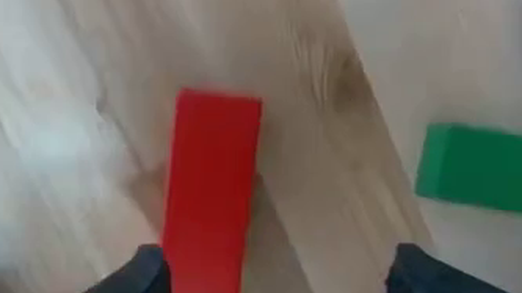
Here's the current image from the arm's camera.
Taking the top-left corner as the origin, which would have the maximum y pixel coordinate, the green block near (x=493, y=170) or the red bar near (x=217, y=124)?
The green block

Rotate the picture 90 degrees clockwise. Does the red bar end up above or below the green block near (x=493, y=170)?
Above

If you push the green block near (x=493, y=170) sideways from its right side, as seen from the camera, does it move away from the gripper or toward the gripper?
Toward the gripper

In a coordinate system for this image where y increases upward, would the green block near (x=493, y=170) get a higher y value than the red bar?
No

